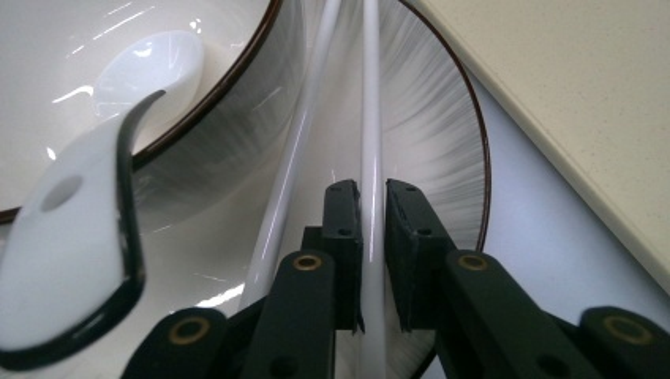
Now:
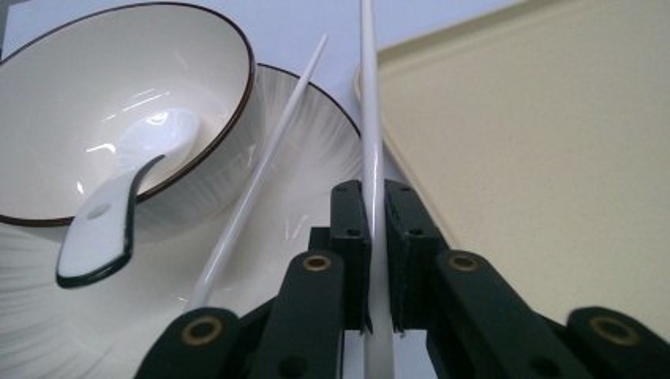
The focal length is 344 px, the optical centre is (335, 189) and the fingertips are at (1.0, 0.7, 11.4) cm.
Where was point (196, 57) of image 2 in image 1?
out of view
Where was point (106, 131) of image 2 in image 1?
[76, 71]
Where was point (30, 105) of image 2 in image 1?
out of view
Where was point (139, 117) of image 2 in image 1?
[119, 47]
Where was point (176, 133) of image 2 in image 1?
[173, 64]
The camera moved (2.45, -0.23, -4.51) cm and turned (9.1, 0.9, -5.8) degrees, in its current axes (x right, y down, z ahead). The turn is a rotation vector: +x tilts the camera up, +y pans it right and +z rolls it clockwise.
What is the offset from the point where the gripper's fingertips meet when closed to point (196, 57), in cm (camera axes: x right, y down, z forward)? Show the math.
Same point in image 1: out of view, so can't triangulate
Depth by eye ≈ 16.6 cm
Right of the camera = (x − centre x) × depth ÷ focal length = (196 − 335) × 16.6 ÷ 344 = -6.7 cm
Down from the camera = (y − centre y) × depth ÷ focal length = (57 − 189) × 16.6 ÷ 344 = -6.4 cm
Offset = (right, down, depth) − fingertips = (-6.7, -6.4, 16.6) − (1.0, 0.7, 11.4) = (-7.7, -7.1, 5.2) cm
If I closed now, would that point be between the fingertips? no
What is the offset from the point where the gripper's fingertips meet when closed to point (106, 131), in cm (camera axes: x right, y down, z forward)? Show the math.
Same point in image 1: (76, 71)
Lens distortion: small
Without the rotation = (76, 71) rotated by (-9.1, -0.9, 5.8) degrees = (90, 104)
Shift in y = 104 − 131 = -27 px
Pixels from centre = 104 − 189 = -85 px
Depth = (focal length × move down − pixels from centre × move ahead) ÷ shift = (344 × (-0.23) − (-85) × (-4.51)) ÷ (-27) = (-79.12 − 383.35) ÷ (-27) = -462.47 ÷ (-27) = 17.1 cm
Right of the camera = (x − centre x) × depth ÷ focal length = (106 − 335) × 17.1 ÷ 344 = -11.4 cm
Down from the camera = (y − centre y) × depth ÷ focal length = (131 − 189) × 17.1 ÷ 344 = -2.9 cm
Offset = (right, down, depth) − fingertips = (-11.4, -2.9, 17.1) − (1.0, 0.7, 11.4) = (-12.4, -3.6, 5.7) cm
If I closed now, would that point be between the fingertips? no
